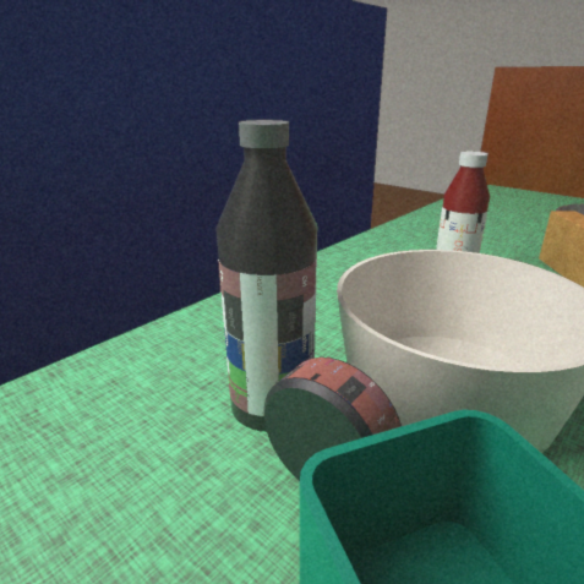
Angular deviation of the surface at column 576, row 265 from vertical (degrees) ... 0 deg
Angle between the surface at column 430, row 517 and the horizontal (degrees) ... 90 deg
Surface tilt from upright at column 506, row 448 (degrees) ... 0 deg
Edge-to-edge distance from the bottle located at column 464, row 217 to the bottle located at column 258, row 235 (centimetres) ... 27.4 cm
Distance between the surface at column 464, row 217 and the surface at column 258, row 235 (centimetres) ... 34.1 cm
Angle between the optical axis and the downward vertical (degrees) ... 64 deg
